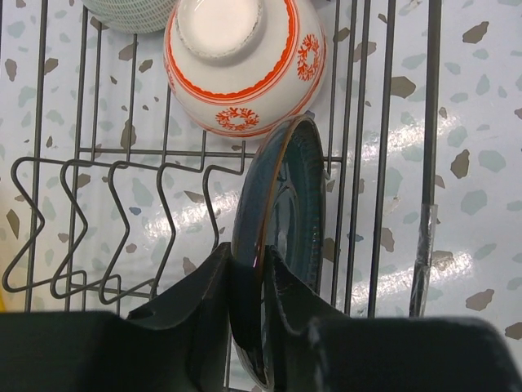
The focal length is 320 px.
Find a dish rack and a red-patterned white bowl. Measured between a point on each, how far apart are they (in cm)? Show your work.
Dish rack: pixel (69, 282), depth ~ 27.6 cm
Red-patterned white bowl: pixel (245, 60), depth ~ 17.4 cm
Difference in the image plane ~ 21.9 cm
Depth difference = 27.6 - 17.4 = 10.2 cm
Total distance = sqrt(difference in the image plane**2 + depth difference**2) = sqrt(21.9**2 + 10.2**2) = 24.2 cm
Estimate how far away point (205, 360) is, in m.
0.069
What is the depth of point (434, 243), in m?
0.226
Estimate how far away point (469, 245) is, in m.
0.222
